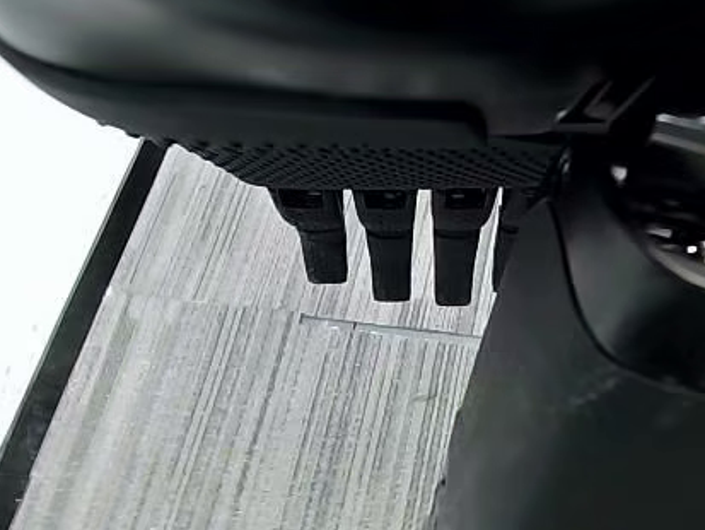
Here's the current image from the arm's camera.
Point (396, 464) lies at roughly 51.3cm from the camera.
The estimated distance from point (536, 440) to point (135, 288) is 68.8cm.
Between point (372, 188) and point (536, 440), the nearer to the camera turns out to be point (536, 440).
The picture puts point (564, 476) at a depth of 5.7cm.
